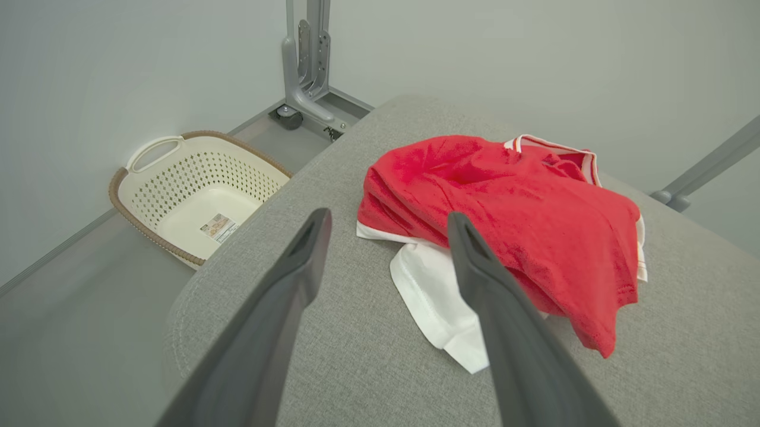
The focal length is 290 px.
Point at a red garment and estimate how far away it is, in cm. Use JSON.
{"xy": [555, 223], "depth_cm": 19.7}
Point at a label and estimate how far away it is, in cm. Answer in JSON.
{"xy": [220, 227], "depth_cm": 65.8}
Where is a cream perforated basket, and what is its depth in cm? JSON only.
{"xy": [188, 196], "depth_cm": 66.4}
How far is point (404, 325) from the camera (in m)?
0.226
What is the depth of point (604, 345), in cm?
18.7
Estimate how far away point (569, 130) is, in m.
0.659
